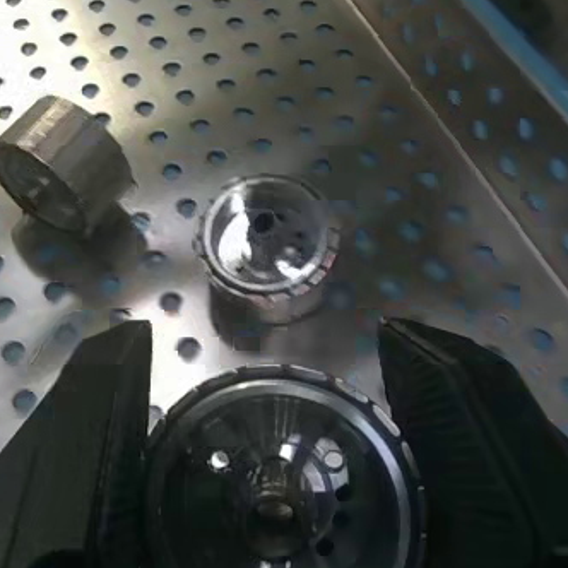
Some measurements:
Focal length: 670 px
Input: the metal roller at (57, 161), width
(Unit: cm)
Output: Approximately 3 centimeters.
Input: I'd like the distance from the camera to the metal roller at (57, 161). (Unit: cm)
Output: Approximately 18 centimeters.
